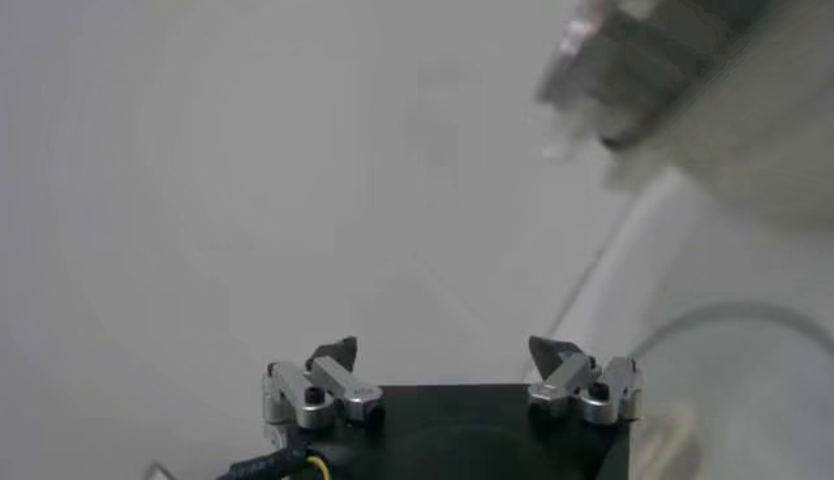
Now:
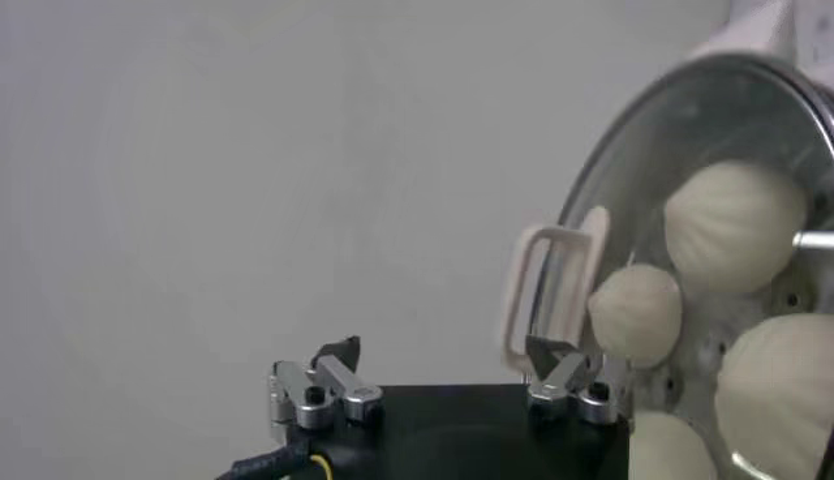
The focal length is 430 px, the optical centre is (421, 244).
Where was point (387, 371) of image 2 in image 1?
[428, 114]
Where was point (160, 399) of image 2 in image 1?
[236, 87]
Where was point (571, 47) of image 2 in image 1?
out of view
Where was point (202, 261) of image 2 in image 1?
out of view
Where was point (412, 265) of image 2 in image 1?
[475, 25]
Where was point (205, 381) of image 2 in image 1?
[275, 81]
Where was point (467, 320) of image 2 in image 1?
[509, 88]
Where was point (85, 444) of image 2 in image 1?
[170, 107]
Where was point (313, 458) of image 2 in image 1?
on the gripper
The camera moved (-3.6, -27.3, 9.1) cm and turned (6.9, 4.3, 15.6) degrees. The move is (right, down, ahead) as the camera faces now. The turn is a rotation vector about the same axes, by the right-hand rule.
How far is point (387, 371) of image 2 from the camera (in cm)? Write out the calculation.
In image 1: (428, 114)
Lens distortion: small
Without the rotation = (428, 114) rotated by (-6.9, -4.3, -15.6) degrees = (369, 175)
Shift in y = 175 - 371 = -196 px
Pixels from centre = 175 - 244 = -69 px
Depth = (focal length * move down - pixels from centre * move ahead) / shift = (430 * (-27.3) - (-69) * 9.1) / (-196) = (-11739 - (-627.9)) / (-196) = -11111.1 / (-196) = 56.7 cm
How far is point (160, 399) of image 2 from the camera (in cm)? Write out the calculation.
In image 1: (236, 87)
Lens distortion: small
Without the rotation = (236, 87) rotated by (-6.9, -4.3, -15.6) degrees = (173, 198)
Shift in y = 198 - 399 = -201 px
Pixels from centre = 198 - 244 = -46 px
Depth = (focal length * move down - pixels from centre * move ahead) / shift = (430 * (-27.3) - (-46) * 9.1) / (-201) = (-11739 - (-418.6)) / (-201) = -11320.4 / (-201) = 56.3 cm
